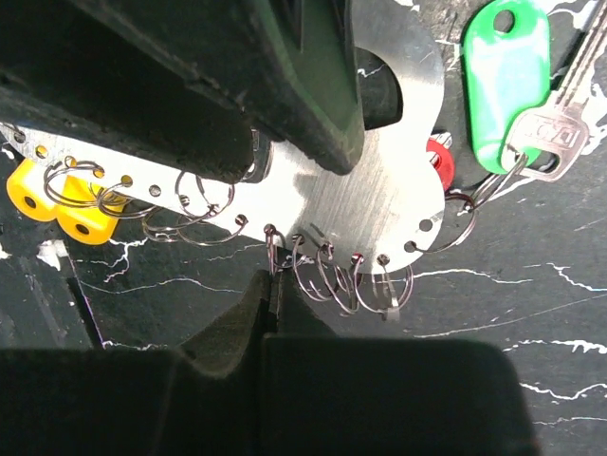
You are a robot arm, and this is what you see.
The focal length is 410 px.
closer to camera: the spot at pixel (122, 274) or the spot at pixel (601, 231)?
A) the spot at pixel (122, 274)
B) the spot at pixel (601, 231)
B) the spot at pixel (601, 231)
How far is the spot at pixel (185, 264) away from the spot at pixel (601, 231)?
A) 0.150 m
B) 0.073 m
A) 0.150 m
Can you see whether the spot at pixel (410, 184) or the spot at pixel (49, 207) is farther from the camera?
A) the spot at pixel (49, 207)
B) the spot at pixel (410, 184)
A) the spot at pixel (49, 207)
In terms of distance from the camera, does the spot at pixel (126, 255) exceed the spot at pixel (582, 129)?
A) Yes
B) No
A) Yes
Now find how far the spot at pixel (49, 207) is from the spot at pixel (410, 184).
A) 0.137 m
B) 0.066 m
A) 0.137 m
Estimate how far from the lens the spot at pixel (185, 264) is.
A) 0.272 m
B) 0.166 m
B) 0.166 m
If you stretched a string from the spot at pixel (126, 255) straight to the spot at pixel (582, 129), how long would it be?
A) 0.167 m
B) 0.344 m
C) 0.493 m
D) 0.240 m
A) 0.167 m
